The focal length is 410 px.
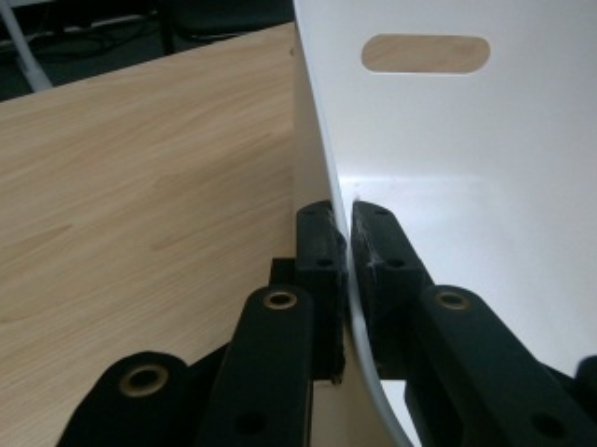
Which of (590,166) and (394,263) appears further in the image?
(590,166)

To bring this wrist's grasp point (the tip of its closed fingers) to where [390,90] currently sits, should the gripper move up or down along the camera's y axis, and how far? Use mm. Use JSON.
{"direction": "up", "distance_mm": 99}

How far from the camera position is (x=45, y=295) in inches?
9.45

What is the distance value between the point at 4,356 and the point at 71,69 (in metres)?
1.735

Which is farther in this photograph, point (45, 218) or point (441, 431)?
point (45, 218)

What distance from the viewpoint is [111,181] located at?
310 mm

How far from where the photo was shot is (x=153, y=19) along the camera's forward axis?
199.7cm

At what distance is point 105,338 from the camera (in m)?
0.223

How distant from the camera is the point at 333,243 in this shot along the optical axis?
0.294 ft

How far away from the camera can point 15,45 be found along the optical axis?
144.5cm

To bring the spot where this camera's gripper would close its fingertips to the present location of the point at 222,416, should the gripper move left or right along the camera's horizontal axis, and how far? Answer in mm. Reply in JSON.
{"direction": "left", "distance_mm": 21}

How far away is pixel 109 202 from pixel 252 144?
4.88 inches

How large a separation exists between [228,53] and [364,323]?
45.3cm

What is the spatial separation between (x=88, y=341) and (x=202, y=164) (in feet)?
0.523

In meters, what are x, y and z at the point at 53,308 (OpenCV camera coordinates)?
(-0.142, 0.049, 0.234)

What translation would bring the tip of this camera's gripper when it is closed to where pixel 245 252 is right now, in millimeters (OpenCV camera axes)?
(-47, 12, 154)

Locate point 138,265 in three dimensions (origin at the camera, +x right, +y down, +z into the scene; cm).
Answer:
(-10.1, 2.7, 25.7)

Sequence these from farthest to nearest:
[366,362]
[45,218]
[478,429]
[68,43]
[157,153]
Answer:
1. [68,43]
2. [157,153]
3. [45,218]
4. [366,362]
5. [478,429]

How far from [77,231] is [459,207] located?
270 mm

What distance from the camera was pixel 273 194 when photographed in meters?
0.306

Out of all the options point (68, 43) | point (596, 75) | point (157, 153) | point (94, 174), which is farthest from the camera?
point (68, 43)

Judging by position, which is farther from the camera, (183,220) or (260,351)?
(183,220)

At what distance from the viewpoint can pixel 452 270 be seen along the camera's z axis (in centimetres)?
25.8

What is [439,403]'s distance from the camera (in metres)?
0.067

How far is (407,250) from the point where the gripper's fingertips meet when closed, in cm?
3.1

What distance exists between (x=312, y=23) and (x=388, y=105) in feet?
0.256

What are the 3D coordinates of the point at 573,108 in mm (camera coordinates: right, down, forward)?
(176, -74, 255)
